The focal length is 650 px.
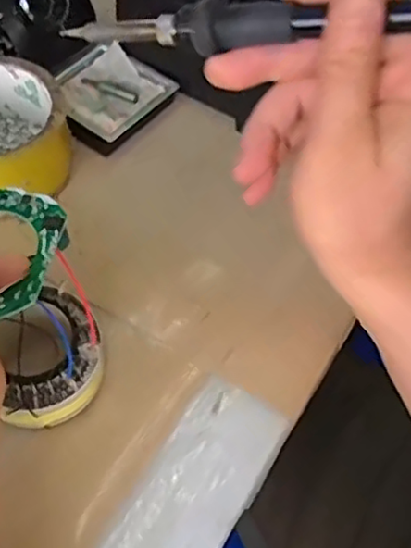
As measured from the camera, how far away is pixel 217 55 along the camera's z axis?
0.30 metres

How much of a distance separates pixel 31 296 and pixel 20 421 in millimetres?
96

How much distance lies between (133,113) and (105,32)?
0.317ft

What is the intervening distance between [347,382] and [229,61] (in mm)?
275

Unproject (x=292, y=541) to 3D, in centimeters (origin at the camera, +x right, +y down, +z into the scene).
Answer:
(6.8, 21.0, 49.8)

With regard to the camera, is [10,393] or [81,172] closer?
[10,393]

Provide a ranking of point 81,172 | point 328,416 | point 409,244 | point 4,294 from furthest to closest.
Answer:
point 328,416 → point 81,172 → point 409,244 → point 4,294

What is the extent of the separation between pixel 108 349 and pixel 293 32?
0.18 metres

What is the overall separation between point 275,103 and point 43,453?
202 mm

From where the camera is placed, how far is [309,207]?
0.923ft

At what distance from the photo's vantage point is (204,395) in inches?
13.23

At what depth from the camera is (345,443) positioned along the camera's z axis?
490 millimetres

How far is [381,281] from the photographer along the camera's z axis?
29.6cm

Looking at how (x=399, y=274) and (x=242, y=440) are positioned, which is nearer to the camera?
(x=399, y=274)

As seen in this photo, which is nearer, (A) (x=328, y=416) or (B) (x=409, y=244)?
(B) (x=409, y=244)

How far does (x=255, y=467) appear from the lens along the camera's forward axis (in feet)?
1.05

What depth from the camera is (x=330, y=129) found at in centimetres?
26.6

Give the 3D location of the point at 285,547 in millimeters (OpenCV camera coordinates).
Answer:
(63, 216, 499)

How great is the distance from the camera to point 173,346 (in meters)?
0.35

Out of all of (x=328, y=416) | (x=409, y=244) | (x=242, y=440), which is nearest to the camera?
(x=409, y=244)

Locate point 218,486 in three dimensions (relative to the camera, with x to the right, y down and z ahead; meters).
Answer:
(0.007, 0.105, 0.312)

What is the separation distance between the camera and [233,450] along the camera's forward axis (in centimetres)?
32.2

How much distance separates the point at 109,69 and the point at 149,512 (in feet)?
0.94
